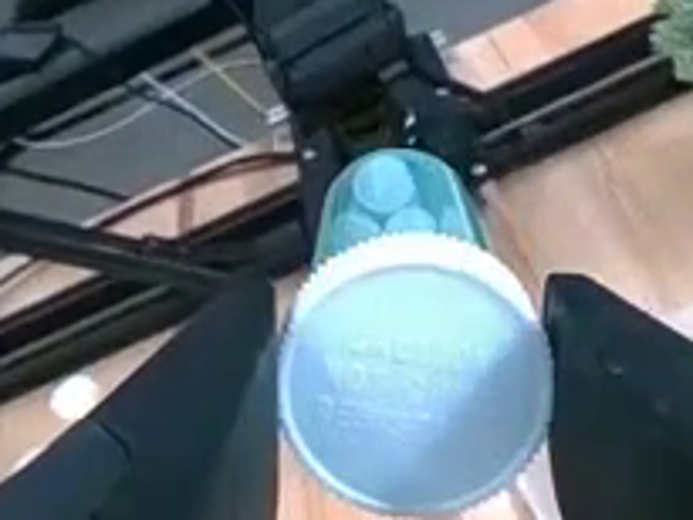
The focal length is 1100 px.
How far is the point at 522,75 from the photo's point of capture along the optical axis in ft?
2.465

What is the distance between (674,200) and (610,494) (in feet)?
1.863

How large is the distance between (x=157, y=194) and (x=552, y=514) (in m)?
0.458

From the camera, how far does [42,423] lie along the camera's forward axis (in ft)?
2.383

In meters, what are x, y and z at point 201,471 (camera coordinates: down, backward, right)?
(0.013, -0.069, -0.009)

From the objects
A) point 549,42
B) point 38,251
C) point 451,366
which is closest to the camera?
point 451,366

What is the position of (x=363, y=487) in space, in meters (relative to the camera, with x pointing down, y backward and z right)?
(0.021, -0.104, 0.001)

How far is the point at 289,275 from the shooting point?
28.70 inches

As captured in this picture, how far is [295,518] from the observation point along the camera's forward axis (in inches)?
22.72

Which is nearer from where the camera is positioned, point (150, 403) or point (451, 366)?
point (150, 403)

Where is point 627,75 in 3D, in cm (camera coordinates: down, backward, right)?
(-12.1, -71.0, 18.2)

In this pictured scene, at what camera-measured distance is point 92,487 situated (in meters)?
0.066

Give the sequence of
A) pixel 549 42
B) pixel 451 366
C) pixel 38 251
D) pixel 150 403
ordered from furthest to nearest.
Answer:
pixel 549 42 → pixel 38 251 → pixel 451 366 → pixel 150 403

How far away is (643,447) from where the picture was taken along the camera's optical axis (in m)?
0.079

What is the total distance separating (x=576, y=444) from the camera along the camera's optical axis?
9.4 cm

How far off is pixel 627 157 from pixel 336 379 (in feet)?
1.976

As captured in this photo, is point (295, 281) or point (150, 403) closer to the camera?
point (150, 403)

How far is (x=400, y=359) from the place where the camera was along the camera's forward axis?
0.101 metres

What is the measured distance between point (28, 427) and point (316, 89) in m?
0.296

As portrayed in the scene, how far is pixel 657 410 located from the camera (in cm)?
7.7

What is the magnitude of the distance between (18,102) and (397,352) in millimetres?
982

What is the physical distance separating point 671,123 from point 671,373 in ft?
2.049

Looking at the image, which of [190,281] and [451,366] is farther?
[190,281]
